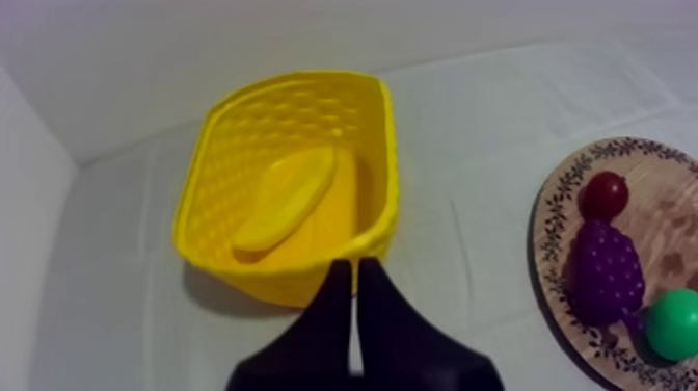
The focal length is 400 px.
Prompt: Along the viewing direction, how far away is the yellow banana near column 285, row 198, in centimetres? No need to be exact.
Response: approx. 45 centimetres

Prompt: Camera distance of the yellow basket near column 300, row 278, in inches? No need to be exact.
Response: approx. 12 inches

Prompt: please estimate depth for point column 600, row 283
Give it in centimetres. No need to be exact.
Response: approx. 30 centimetres

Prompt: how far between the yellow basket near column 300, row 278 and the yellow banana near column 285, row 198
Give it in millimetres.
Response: approx. 161 millimetres

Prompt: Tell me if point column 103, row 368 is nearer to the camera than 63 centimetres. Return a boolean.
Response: true

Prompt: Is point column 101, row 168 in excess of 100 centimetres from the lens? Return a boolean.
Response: false

